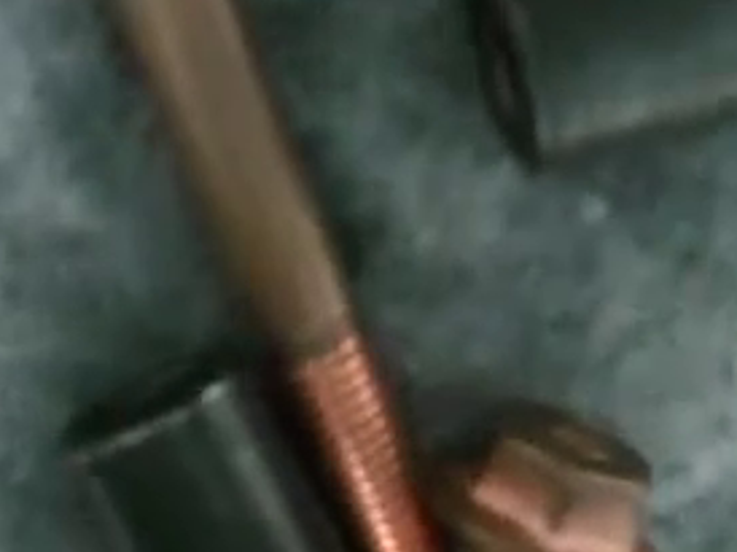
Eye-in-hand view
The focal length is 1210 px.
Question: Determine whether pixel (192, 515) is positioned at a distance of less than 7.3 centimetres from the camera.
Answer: no

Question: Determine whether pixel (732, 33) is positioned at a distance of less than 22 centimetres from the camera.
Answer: yes

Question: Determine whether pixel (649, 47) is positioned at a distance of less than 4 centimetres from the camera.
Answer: no

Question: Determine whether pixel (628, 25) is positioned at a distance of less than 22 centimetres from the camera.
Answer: yes

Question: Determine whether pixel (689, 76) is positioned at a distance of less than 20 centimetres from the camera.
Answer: yes

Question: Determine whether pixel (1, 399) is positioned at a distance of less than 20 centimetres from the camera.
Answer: yes

